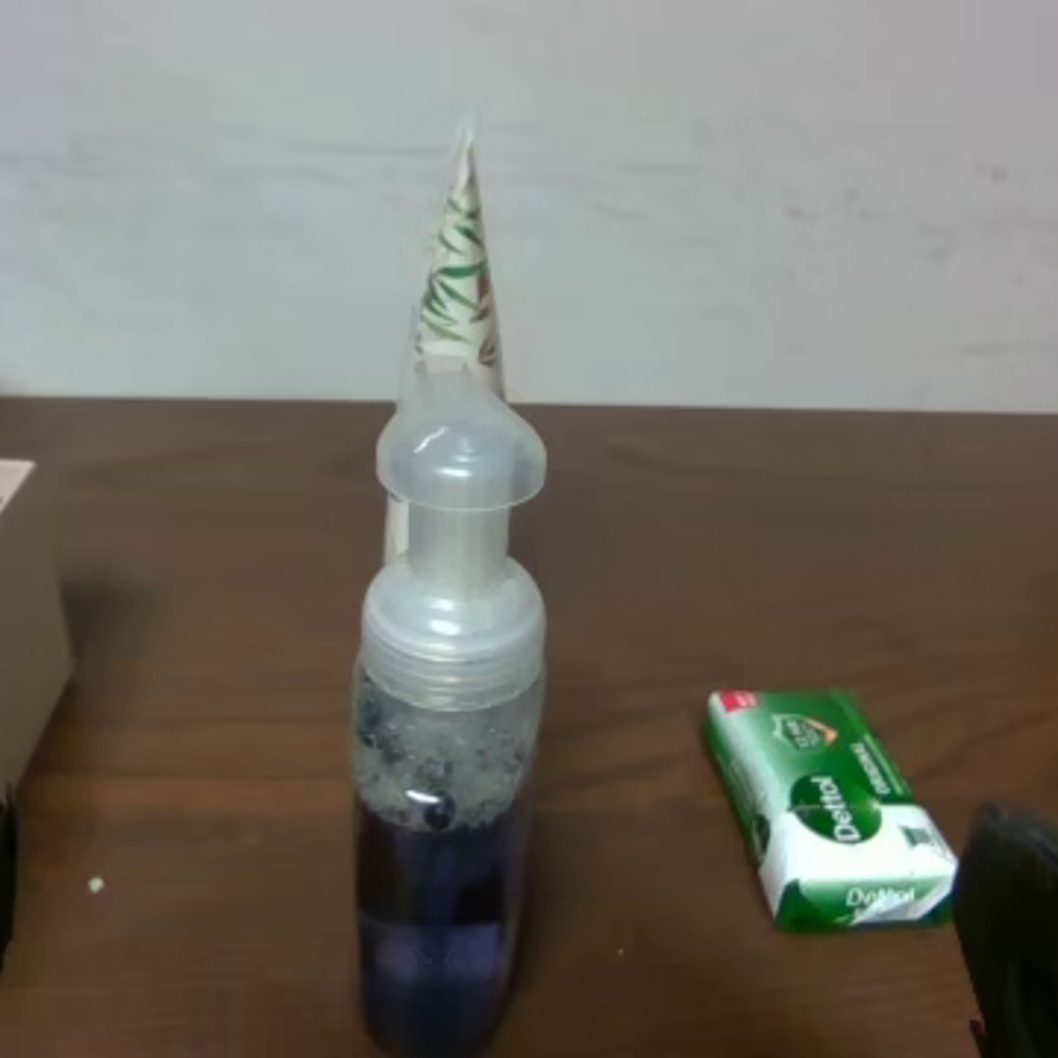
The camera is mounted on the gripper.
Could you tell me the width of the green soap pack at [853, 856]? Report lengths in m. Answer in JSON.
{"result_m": 0.055}
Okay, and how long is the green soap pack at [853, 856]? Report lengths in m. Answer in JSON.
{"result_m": 0.084}
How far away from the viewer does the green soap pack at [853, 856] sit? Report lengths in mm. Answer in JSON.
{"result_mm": 281}
